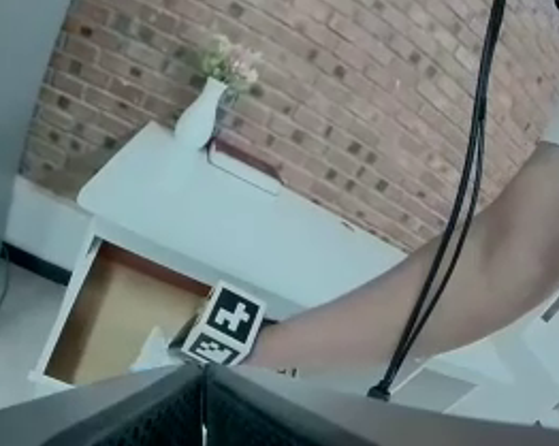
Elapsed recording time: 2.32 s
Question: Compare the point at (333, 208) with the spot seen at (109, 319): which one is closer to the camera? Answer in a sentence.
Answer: The closer one is the spot seen at (109, 319).

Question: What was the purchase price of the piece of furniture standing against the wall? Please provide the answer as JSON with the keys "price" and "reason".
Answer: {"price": null, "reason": "The price cannot be determined from the photo."}

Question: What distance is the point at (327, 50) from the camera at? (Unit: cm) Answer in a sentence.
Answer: It's roughly 101.8 cm from the lens.

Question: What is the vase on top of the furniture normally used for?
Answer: It is normally used for holding and displaying flowers.

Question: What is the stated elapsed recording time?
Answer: 2.32 seconds

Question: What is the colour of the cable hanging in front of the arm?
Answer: The cable is black.

